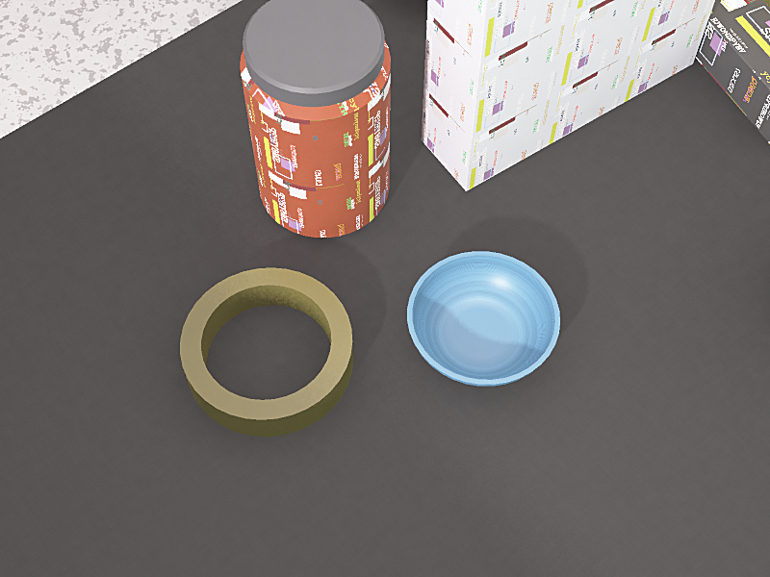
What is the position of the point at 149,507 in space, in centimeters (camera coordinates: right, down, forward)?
(-13.2, 12.2, 62.0)

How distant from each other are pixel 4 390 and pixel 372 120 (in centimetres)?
27.0

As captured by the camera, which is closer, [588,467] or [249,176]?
[588,467]

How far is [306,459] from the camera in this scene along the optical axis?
0.634 m

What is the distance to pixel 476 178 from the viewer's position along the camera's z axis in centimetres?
72.6

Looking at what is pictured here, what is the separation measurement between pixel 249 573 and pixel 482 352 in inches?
7.38

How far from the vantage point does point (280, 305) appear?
686 millimetres

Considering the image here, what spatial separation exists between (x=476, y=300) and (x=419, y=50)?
21.3cm

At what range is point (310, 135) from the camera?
61.6 cm

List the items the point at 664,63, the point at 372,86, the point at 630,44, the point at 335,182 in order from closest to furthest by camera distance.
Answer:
the point at 372,86, the point at 335,182, the point at 630,44, the point at 664,63

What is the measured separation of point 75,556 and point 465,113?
341 millimetres

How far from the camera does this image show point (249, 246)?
2.325 feet

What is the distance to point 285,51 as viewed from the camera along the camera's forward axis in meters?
0.604

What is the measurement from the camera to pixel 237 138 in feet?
2.472

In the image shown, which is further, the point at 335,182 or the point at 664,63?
the point at 664,63

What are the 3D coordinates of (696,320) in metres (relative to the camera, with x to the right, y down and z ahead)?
(0.192, 0.020, 0.682)

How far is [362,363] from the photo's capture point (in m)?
0.666
